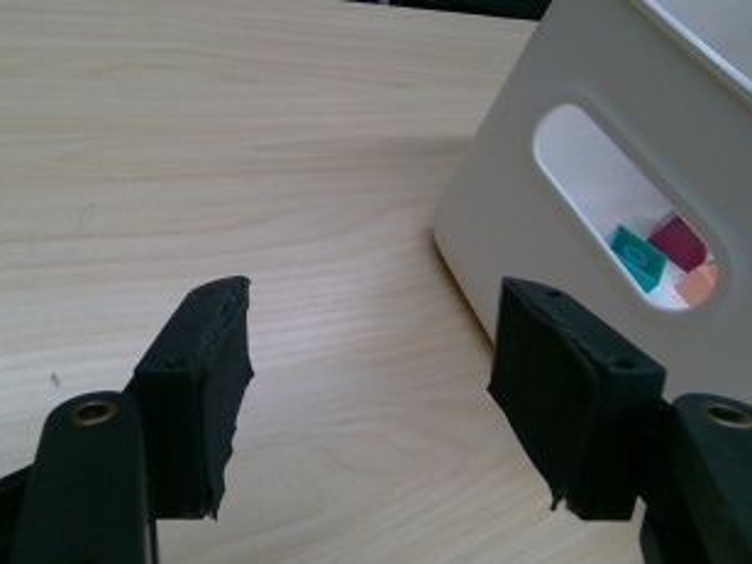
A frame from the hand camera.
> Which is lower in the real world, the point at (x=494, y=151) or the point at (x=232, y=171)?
The point at (x=232, y=171)
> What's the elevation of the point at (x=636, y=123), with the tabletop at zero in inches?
4.8 inches
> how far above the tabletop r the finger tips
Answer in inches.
4.1 inches
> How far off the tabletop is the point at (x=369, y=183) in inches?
0.0 inches
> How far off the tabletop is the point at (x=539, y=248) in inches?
2.5 inches
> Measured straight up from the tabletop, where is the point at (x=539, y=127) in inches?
3.8 inches
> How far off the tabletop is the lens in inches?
7.6 inches
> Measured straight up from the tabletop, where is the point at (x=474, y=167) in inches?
2.3 inches
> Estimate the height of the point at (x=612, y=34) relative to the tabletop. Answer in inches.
5.3 inches
